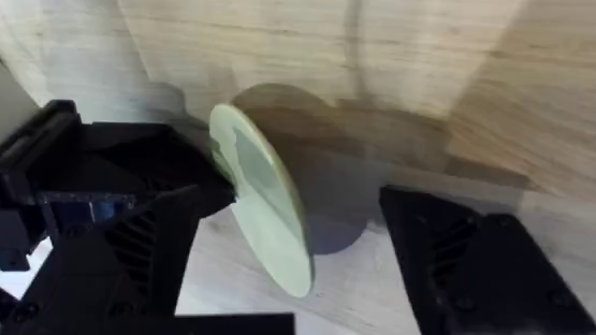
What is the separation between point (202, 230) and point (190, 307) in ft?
0.388

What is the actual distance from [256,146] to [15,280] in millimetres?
740

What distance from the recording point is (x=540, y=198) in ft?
0.555

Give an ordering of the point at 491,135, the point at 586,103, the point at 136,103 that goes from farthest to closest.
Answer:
the point at 136,103 → the point at 491,135 → the point at 586,103

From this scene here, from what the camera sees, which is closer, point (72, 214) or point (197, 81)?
point (72, 214)

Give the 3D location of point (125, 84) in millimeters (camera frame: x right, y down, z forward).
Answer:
(-125, -60, 281)

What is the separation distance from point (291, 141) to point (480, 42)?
0.108 m

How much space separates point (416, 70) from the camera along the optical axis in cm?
17.2

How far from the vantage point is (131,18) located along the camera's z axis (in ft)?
0.812

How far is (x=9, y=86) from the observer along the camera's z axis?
224 mm

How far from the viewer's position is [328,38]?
186mm

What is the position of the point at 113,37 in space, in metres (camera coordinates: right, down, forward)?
(-0.126, -0.089, 0.264)

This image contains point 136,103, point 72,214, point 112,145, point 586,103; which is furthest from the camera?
point 136,103

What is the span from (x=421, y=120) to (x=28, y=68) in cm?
34.1

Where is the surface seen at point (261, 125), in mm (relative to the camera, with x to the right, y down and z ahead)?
(-22, -25, 231)

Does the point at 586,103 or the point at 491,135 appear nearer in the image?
the point at 586,103

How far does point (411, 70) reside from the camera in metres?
0.173

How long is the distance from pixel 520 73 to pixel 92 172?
21.3cm

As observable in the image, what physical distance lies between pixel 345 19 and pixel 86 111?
0.807ft

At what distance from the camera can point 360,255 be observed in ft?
0.779

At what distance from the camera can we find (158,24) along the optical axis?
0.238 m

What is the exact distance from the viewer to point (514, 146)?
165 millimetres

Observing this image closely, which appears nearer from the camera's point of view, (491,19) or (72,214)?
(491,19)
